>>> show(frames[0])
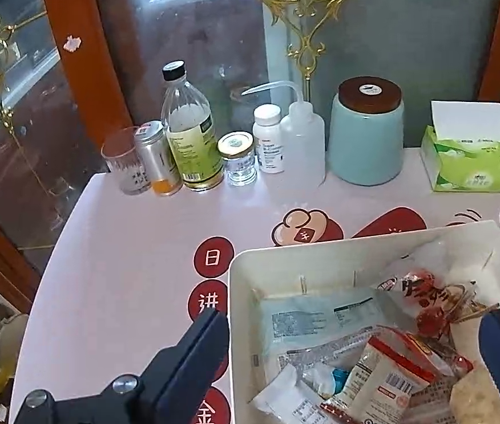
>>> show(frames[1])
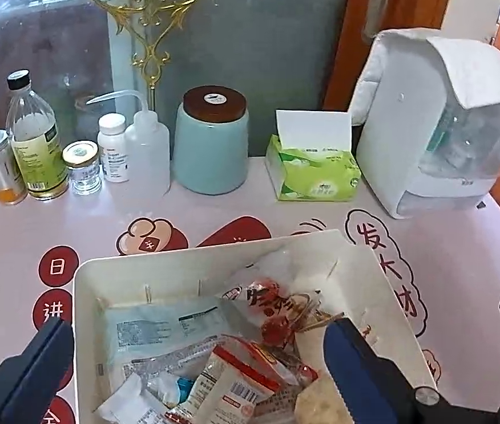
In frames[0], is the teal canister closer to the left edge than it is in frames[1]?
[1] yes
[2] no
[2]
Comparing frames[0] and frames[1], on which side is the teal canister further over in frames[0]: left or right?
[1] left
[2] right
[2]
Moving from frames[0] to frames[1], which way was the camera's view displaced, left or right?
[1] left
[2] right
[2]
